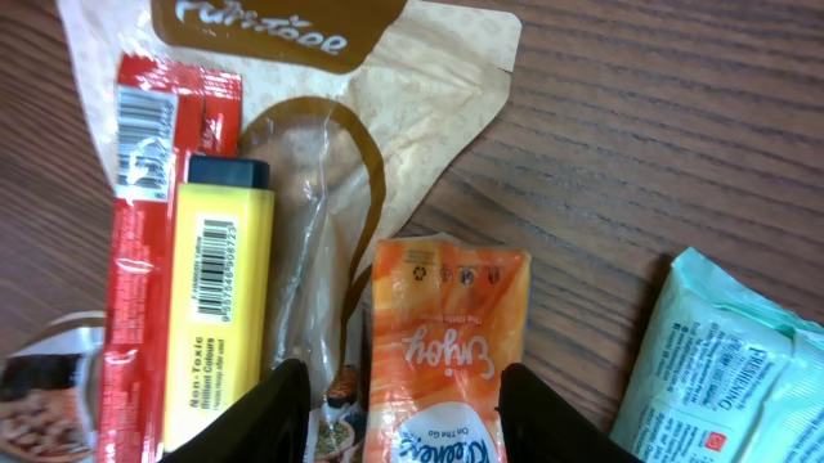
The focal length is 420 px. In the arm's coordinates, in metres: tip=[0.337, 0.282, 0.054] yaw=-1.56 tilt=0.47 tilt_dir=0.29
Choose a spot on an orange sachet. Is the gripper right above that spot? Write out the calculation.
Orange sachet: at (443, 336)
Spot straight below the gripper: (416, 361)
Gap right in the image ≈ 0.007 m
Gap up in the image ≈ 0.007 m
Image right, in the arm's axes = (cos(yaw), sin(yaw)) = (cos(-1.56), sin(-1.56)) = (0.011, -1.000)
Image up, in the arm's axes = (-sin(yaw), cos(yaw)) = (1.000, 0.011)
Move = gap right * image right + gap up * image up = 0.007 * (0.011, -1.000) + 0.007 * (1.000, 0.011) = (0.007, -0.007) m
Target = tip + move = (0.337, 0.282) + (0.007, -0.007) = (0.344, 0.275) m
Length of the move = sqrt(0.007^2 + (-0.007)^2) = 0.010 m
Lined up (within 0.02 m)? 0.010 < 0.02, so yes
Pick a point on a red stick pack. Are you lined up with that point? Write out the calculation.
Red stick pack: at (142, 232)
Spot straight below the gripper: (416, 361)
Gap right in the image ≈ -0.080 m
Gap up in the image ≈ 0.035 m
Image right, in the arm's axes = (cos(yaw), sin(yaw)) = (cos(-1.56), sin(-1.56)) = (0.011, -1.000)
Image up, in the arm's axes = (-sin(yaw), cos(yaw)) = (1.000, 0.011)
Move = gap right * image right + gap up * image up = -0.080 * (0.011, -1.000) + 0.035 * (1.000, 0.011) = (0.034, 0.080) m
Target = tip + move = (0.337, 0.282) + (0.034, 0.080) = (0.371, 0.362) m
Length of the move = sqrt(0.034^2 + 0.080^2) = 0.087 m
Lined up (within 0.02 m)? 0.087 >= 0.02, so no
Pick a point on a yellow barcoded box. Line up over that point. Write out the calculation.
Yellow barcoded box: at (220, 296)
Spot straight below the gripper: (416, 361)
Gap right in the image ≈ -0.052 m
Gap up in the image ≈ 0.018 m
Image right, in the arm's axes = (cos(yaw), sin(yaw)) = (cos(-1.56), sin(-1.56)) = (0.011, -1.000)
Image up, in the arm's axes = (-sin(yaw), cos(yaw)) = (1.000, 0.011)
Move = gap right * image right + gap up * image up = -0.052 * (0.011, -1.000) + 0.018 * (1.000, 0.011) = (0.017, 0.052) m
Target = tip + move = (0.337, 0.282) + (0.017, 0.052) = (0.354, 0.334) m
Length of the move = sqrt(0.017^2 + 0.052^2) = 0.055 m
Lined up to begin with (within 0.02 m)? 0.055 >= 0.02, so no
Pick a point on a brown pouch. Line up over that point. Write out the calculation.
Brown pouch: at (385, 77)
Spot straight below the gripper: (416, 361)
Gap right in the image ≈ -0.009 m
Gap up in the image ≈ 0.079 m
Image right, in the arm's axes = (cos(yaw), sin(yaw)) = (cos(-1.56), sin(-1.56)) = (0.011, -1.000)
Image up, in the arm's axes = (-sin(yaw), cos(yaw)) = (1.000, 0.011)
Move = gap right * image right + gap up * image up = -0.009 * (0.011, -1.000) + 0.079 * (1.000, 0.011) = (0.079, 0.010) m
Target = tip + move = (0.337, 0.282) + (0.079, 0.010) = (0.416, 0.292) m
Length of the move = sqrt(0.079^2 + 0.010^2) = 0.080 m
Lined up to begin with (within 0.02 m)? 0.080 >= 0.02, so no
